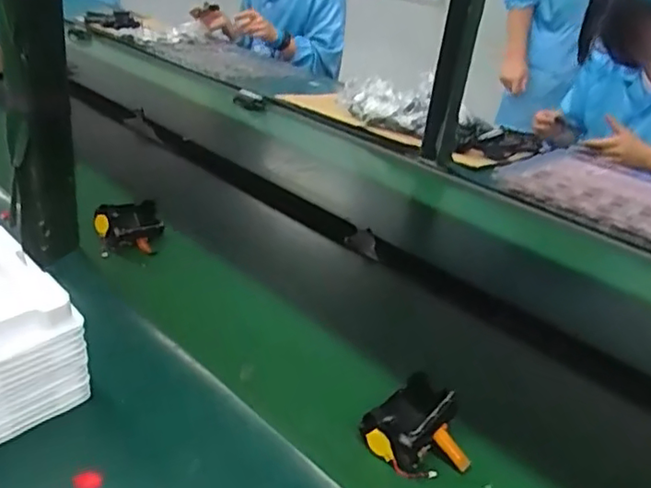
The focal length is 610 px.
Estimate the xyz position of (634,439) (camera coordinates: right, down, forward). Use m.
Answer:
(0.300, 0.190, 0.592)

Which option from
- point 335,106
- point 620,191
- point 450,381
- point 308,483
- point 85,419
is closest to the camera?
point 308,483

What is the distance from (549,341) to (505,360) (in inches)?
1.95

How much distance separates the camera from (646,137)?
4.184ft

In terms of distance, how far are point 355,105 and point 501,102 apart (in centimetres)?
84.0

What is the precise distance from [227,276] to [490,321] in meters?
0.310

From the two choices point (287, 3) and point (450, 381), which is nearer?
point (450, 381)

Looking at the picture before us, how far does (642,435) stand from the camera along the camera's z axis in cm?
59.1

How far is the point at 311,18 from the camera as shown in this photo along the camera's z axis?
1816 mm

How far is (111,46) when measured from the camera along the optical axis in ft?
6.113

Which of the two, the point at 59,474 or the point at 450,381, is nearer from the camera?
the point at 59,474

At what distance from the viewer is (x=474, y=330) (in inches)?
26.60

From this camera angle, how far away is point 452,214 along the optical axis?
1.065m

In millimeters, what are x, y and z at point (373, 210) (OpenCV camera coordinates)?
(89, -62, 1133)

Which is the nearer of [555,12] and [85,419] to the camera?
[85,419]

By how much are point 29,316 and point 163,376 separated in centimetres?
11.4

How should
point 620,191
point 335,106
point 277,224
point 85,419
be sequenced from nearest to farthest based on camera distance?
point 85,419, point 277,224, point 620,191, point 335,106

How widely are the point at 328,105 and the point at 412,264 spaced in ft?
2.281

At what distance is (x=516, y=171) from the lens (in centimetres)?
104.0

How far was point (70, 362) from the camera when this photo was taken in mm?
442

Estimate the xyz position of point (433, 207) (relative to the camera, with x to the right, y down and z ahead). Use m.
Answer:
(0.190, -0.064, 1.079)

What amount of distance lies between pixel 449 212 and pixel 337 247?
0.362 meters

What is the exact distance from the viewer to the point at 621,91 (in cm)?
131.1
